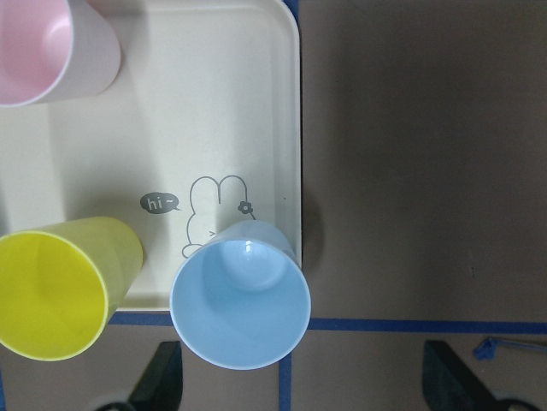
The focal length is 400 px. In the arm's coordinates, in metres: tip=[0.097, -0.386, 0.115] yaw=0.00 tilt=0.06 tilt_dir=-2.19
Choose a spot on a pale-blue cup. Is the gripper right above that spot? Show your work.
Pale-blue cup: at (242, 301)
Going straight down, the gripper lands at: (302, 296)
Offset right in the image ~ -0.042 m
Offset up in the image ~ -0.028 m
Image right, in the arm's axes = (cos(yaw), sin(yaw)) = (cos(0.00), sin(0.00)) = (1.000, 0.000)
Image up, in the arm's axes = (-sin(yaw), cos(yaw)) = (0.000, 1.000)
Move = offset right * image right + offset up * image up = -0.042 * (1.000, 0.000) + (-0.028) * (0.000, 1.000) = (-0.042, -0.028) m
Target = tip + move = (0.097, -0.386) + (-0.042, -0.028) = (0.055, -0.414) m
Distance to move = sqrt((-0.042)**2 + (-0.028)**2) = 0.050 m
Lined up (within 0.02 m)? 0.050 >= 0.02, so no
